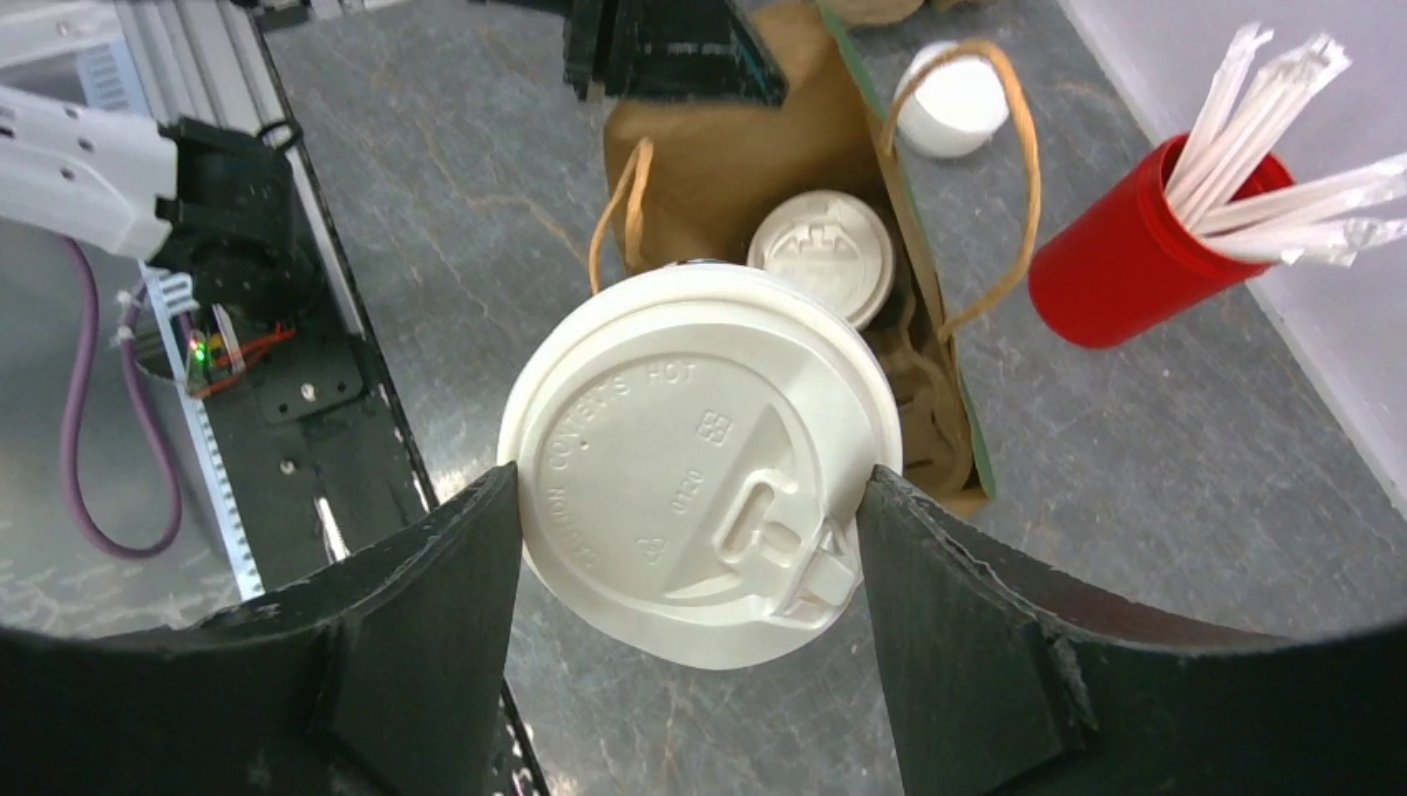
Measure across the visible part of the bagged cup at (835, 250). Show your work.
Physical size ≈ 8.1 cm
Endpoints: (770, 212), (893, 284)
Apparent size = √((893 − 770)² + (284 − 212)²) = 143 px
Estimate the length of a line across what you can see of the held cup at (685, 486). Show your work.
Physical size ≈ 8.7 cm
Endpoints: (634, 646), (756, 269)
Apparent size = √((756 − 634)² + (646 − 269)²) = 396 px
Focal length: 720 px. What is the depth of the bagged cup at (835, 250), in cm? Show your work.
Distance from the camera = focal length × physical size ÷ apparent size = 720 × 8.1 ÷ 143 = 40.8 cm
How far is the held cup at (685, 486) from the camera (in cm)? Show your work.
Distance from the camera = focal length × physical size ÷ apparent size = 720 × 8.7 ÷ 396 = 15.8 cm
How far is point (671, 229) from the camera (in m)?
0.391
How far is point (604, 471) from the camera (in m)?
0.147
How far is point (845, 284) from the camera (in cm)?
40.2
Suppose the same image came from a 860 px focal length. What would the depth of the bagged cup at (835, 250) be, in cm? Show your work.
Distance from the camera = focal length × physical size ÷ apparent size = 860 × 8.1 ÷ 143 = 48.7 cm
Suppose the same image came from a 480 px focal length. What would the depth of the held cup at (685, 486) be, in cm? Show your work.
Distance from the camera = focal length × physical size ÷ apparent size = 480 × 8.7 ÷ 396 = 10.5 cm
